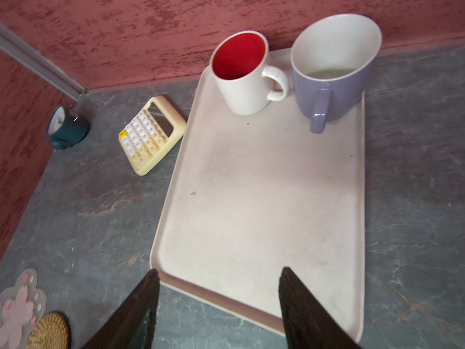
(1) Tell me how wide the red-lined cup at (234, 64) is.
(A) 13.7 cm (B) 6.9 cm (C) 53.8 cm (D) 27.1 cm
Solution: B
(2) What's the depth of the calculator in this frame?
(A) 37.9 cm (B) 19.4 cm (C) 9.9 cm
Solution: A
(3) Is the calculator's width bigger than 6 cm?
(A) No (B) Yes
Solution: B
(4) Farther one, the blue cup at (335, 50) or the red-lined cup at (234, 64)?
(A) the red-lined cup (B) the blue cup
Solution: A
